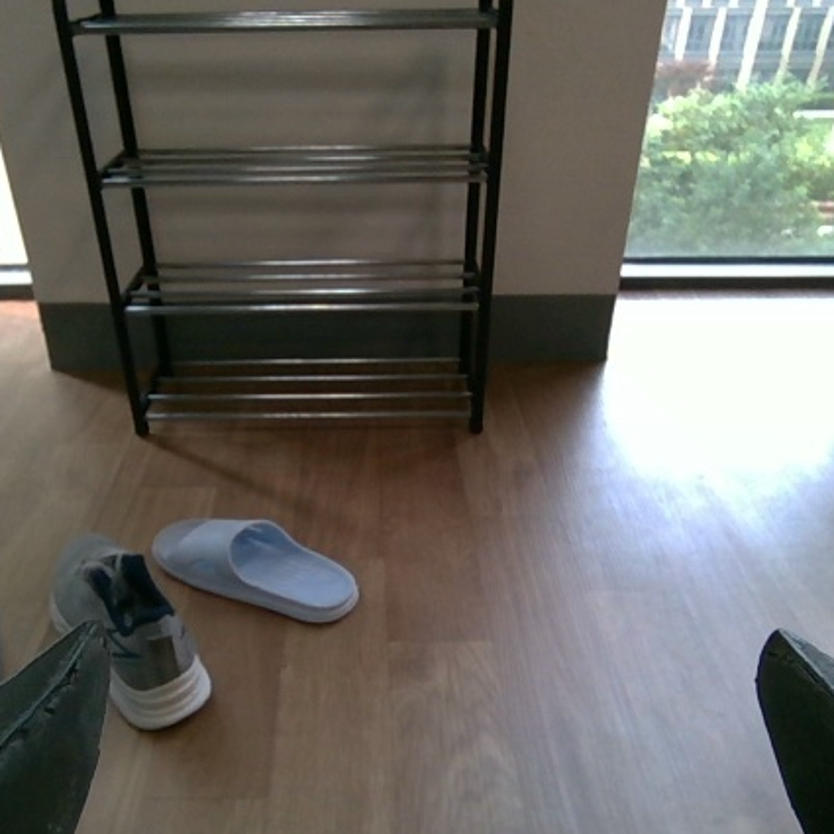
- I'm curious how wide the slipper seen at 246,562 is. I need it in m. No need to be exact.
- 0.09 m
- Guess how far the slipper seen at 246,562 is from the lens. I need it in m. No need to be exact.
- 0.83 m
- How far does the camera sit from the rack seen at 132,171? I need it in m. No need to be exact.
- 1.07 m
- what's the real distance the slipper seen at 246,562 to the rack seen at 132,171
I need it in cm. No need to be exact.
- 59 cm
